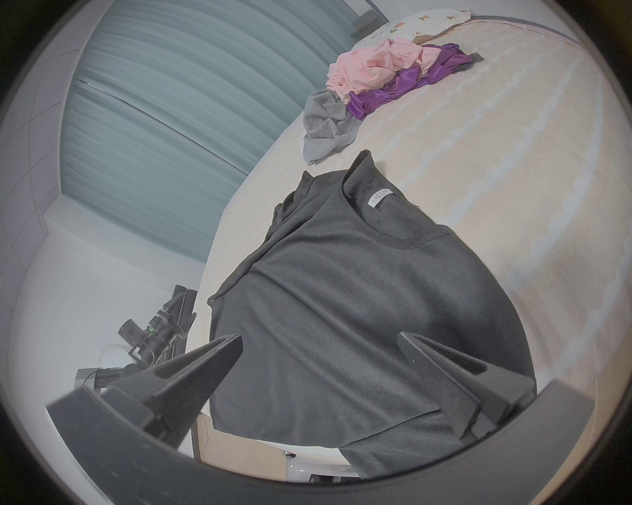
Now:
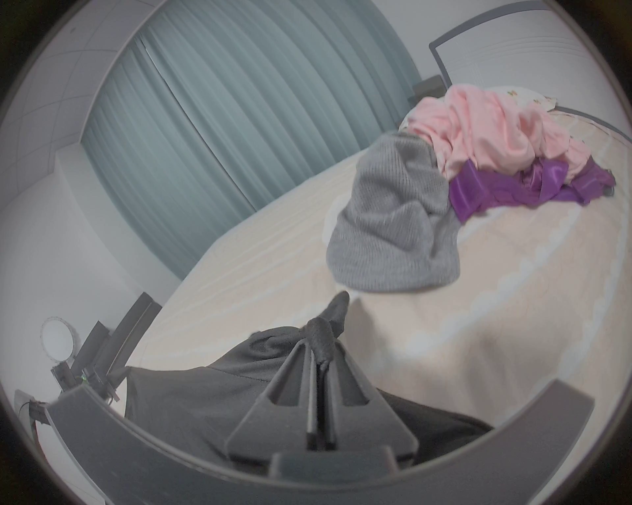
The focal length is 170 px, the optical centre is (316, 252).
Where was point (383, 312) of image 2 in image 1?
[329, 164]
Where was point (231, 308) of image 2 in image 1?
[264, 213]
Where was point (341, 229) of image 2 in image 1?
[306, 143]
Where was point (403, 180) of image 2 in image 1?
[321, 112]
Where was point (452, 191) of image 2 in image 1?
[350, 108]
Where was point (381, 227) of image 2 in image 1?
[318, 133]
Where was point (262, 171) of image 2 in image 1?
[242, 139]
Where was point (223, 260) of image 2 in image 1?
[242, 209]
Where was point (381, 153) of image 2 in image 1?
[310, 104]
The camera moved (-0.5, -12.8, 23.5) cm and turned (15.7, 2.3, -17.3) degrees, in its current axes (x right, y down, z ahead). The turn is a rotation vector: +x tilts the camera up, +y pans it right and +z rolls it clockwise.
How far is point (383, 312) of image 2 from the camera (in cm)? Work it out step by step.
In image 1: (329, 164)
Lens distortion: too large to triangulate
Estimated depth ≈ 13.6 cm
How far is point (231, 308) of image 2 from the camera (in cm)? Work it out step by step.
In image 1: (264, 213)
Lens distortion: too large to triangulate
Estimated depth ≈ 28.3 cm
